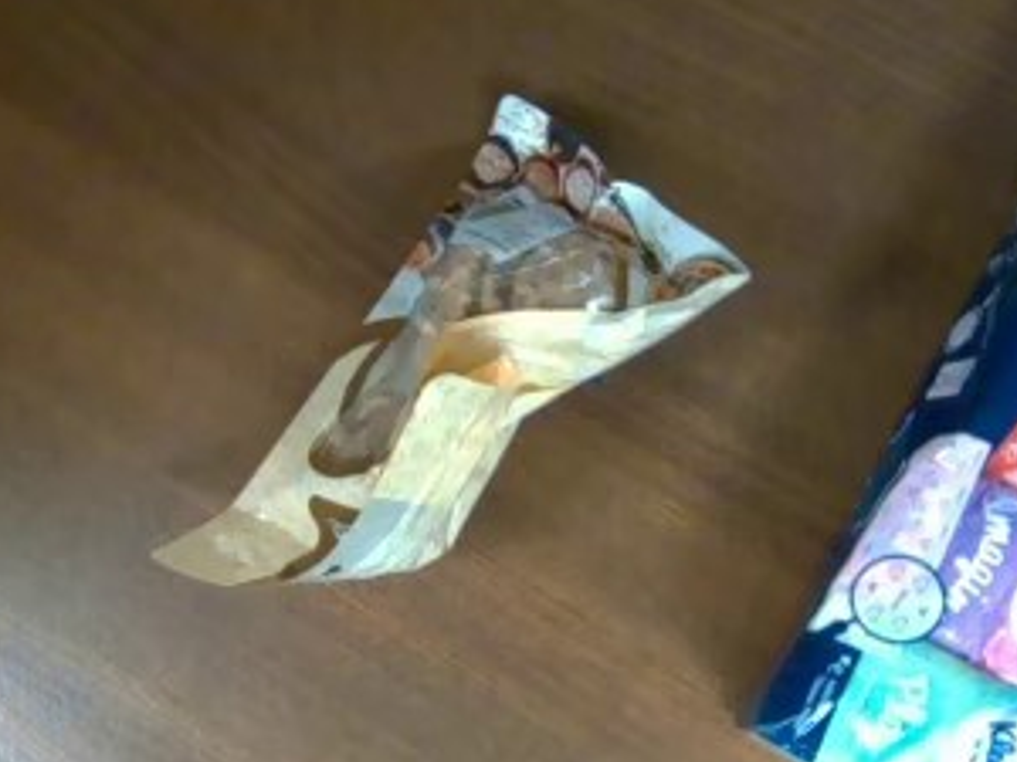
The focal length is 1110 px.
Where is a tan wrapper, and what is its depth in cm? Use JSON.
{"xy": [401, 496], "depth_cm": 34.2}
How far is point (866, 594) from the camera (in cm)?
33.8
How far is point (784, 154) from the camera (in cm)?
41.4
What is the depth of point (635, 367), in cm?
41.4
